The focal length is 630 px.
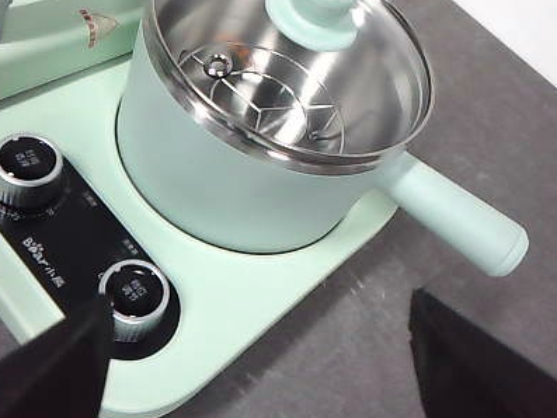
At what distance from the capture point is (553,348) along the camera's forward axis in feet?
1.543

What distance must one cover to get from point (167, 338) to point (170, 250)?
0.159 ft

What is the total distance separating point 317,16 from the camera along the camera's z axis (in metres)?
0.296

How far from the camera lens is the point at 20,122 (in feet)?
1.111

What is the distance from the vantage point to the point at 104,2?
356 millimetres

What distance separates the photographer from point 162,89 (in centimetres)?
29.2

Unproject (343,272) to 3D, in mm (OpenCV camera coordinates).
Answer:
(44, 43, 438)

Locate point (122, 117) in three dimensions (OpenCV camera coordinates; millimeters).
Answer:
(-86, -51, 345)

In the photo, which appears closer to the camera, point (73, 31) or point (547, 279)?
point (73, 31)

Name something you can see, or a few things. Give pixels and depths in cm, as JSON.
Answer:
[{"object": "steamer", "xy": [223, 180], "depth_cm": 30.0}]

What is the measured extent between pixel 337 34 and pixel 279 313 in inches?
5.78

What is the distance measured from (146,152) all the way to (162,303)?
7.9 centimetres

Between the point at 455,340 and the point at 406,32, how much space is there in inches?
10.82

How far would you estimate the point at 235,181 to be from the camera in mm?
298

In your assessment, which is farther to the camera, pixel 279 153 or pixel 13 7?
pixel 13 7

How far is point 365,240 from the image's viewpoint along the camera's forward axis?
0.390 meters

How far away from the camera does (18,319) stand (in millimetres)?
287

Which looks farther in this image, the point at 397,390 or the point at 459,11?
the point at 459,11
